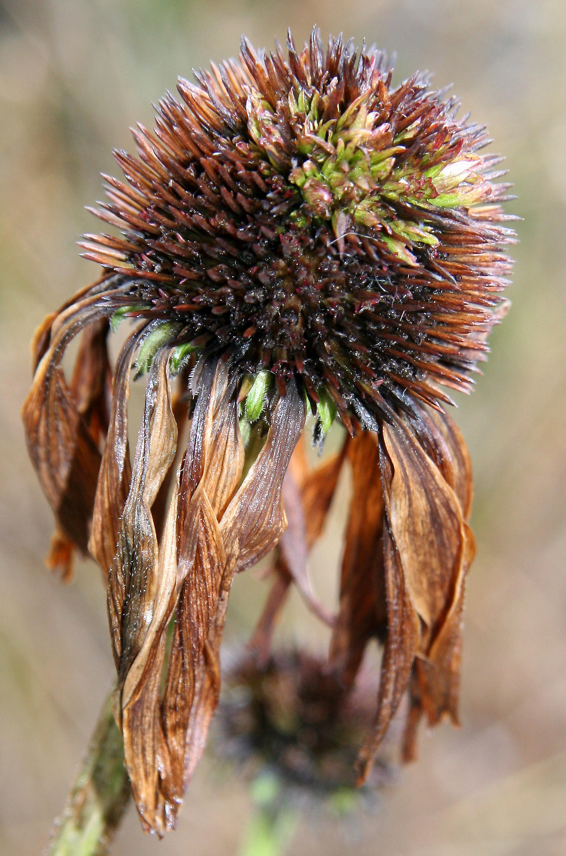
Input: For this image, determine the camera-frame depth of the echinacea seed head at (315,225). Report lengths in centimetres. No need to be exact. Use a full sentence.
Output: The echinacea seed head at (315,225) appears at a camera distance of 8 centimetres.
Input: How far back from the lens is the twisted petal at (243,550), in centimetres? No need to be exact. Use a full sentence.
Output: From the viewpoint of this photo, the twisted petal at (243,550) is 8 centimetres away.
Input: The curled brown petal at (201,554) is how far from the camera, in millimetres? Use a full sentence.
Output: Measured from the camera, the curled brown petal at (201,554) is 78 millimetres away.
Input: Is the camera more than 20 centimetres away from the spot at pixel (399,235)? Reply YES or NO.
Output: NO
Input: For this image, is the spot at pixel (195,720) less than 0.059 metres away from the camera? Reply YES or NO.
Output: NO
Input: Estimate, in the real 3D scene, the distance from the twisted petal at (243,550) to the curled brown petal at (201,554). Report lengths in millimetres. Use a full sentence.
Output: The segment joining the twisted petal at (243,550) and the curled brown petal at (201,554) has a length of 4 millimetres.
